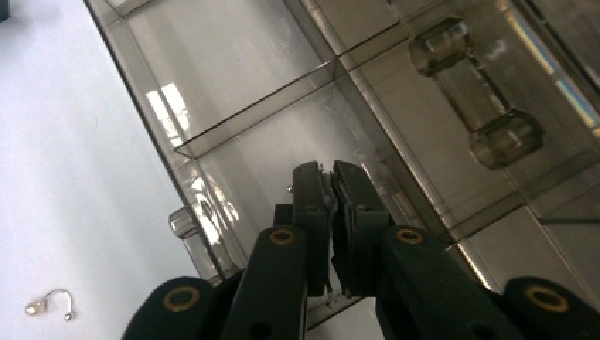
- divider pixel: 255,112
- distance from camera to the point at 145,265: 11.6 cm
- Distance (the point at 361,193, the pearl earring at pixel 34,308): 13.0 cm
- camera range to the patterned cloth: not in frame
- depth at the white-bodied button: no white-bodied button in this image
